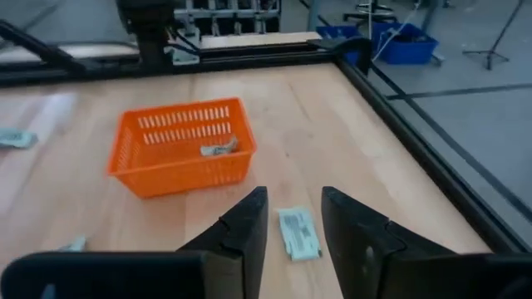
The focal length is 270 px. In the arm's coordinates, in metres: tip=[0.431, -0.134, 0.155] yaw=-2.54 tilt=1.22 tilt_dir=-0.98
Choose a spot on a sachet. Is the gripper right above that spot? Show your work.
Sachet: at (300, 231)
Spot straight below the gripper: below the picture
Gap right in the picture ~ 0.026 m
Gap up in the picture ~ 0.088 m
Picture right, in the arm's axes = (cos(yaw), sin(yaw)) = (cos(-2.54), sin(-2.54)) = (-0.824, -0.566)
Picture up, in the arm's axes = (-sin(yaw), cos(yaw)) = (0.566, -0.824)
Move = gap right * picture right + gap up * picture up = 0.026 * (-0.824, -0.566) + 0.088 * (0.566, -0.824) = (0.028, -0.087) m
Target = tip + move = (0.431, -0.134) + (0.028, -0.087) = (0.459, -0.221) m
Length of the move = sqrt(0.028**2 + (-0.087)**2) = 0.091 m
Lined up (within 0.02 m)? 0.091 >= 0.02, so no
